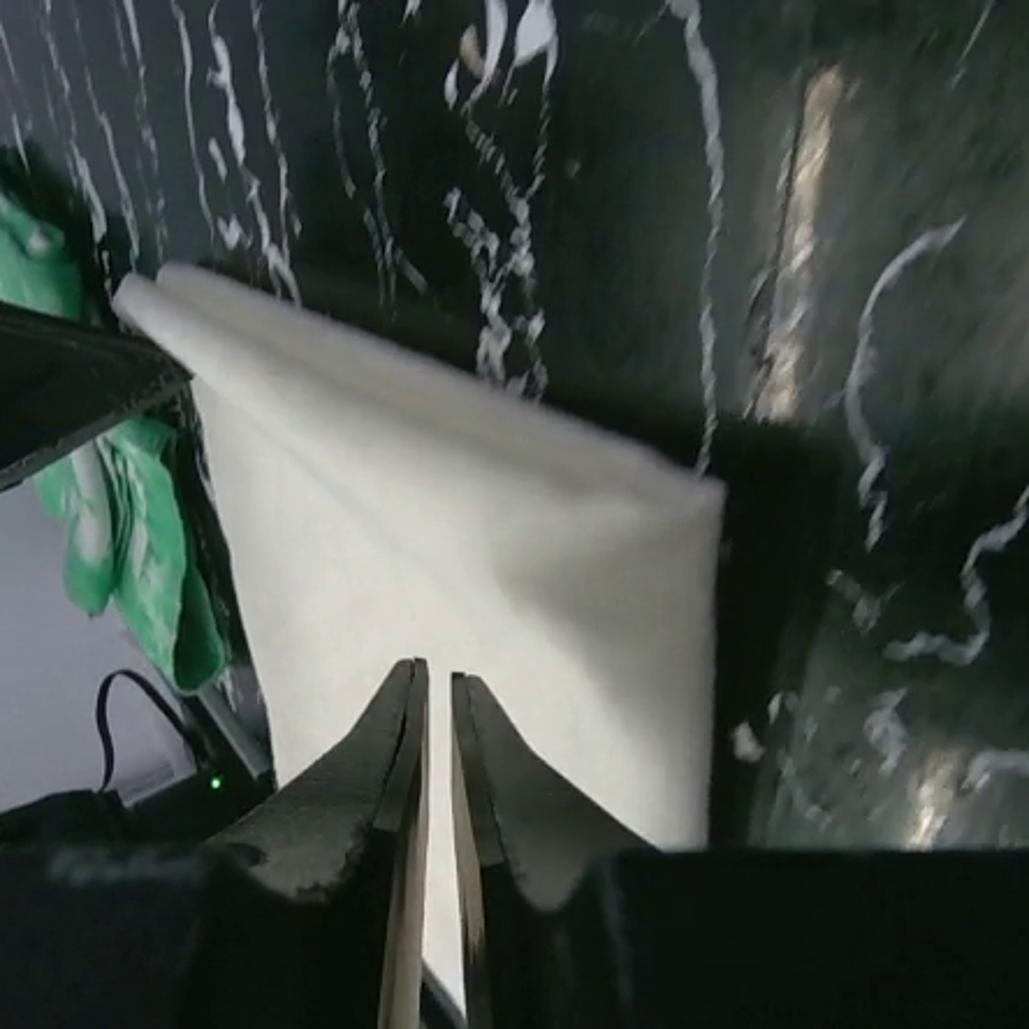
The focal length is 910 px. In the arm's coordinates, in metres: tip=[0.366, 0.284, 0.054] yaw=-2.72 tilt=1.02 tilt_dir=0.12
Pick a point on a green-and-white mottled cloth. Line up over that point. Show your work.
Green-and-white mottled cloth: at (112, 492)
Going straight down, the gripper lands at: (575, 620)
Offset right in the image ≈ -0.346 m
Offset up in the image ≈ -0.142 m (as if seen from straight overhead; perspective puts the point's pixel above the landing spot)
Image right, in the arm's axes = (cos(yaw), sin(yaw)) = (cos(-2.72), sin(-2.72)) = (-0.912, -0.409)
Image up, in the arm's axes = (-sin(yaw), cos(yaw)) = (0.409, -0.912)
Move = offset right * image right + offset up * image up = -0.346 * (-0.912, -0.409) + (-0.142) * (0.409, -0.912) = (0.257, 0.271) m
Target = tip + move = (0.366, 0.284) + (0.257, 0.271) = (0.623, 0.555) m
Length of the move = sqrt(0.257^2 + 0.271^2) = 0.373 m
Lined up before the move (within 0.02 m)? 0.373 >= 0.02, so no
